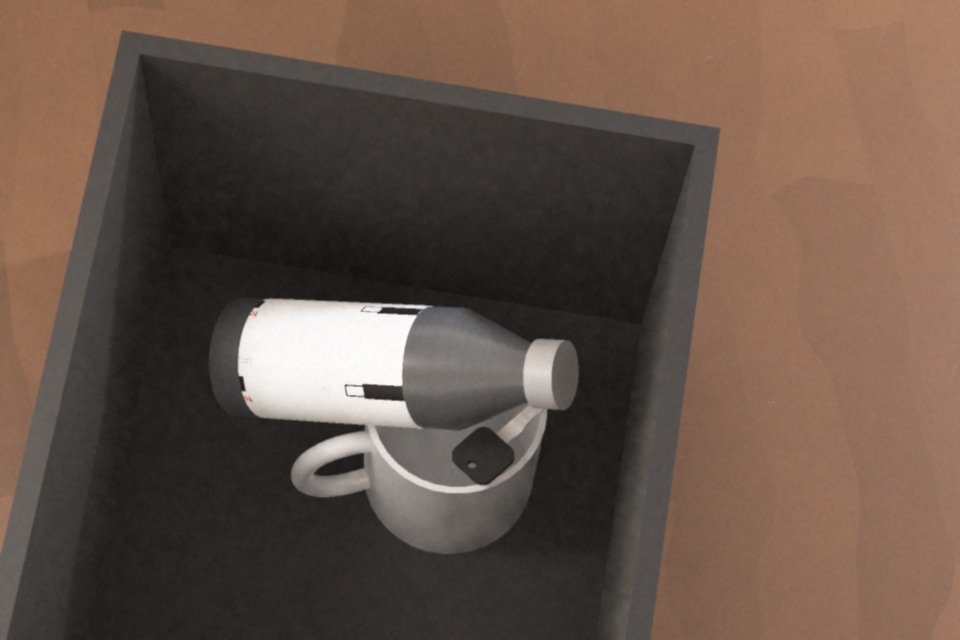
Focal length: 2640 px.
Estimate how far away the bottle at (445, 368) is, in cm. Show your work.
True size ≈ 16.7 cm
Opposite edges: (210, 354), (577, 376)
Size in pixels = √((577 - 210)² + (376 - 354)²) = 368 px
Distance = focal length · true size / size in pixels = 2640 · 16.7 / 368 = 119.8 cm
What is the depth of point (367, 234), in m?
1.275
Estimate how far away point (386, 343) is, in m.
1.144
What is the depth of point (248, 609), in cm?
126.6
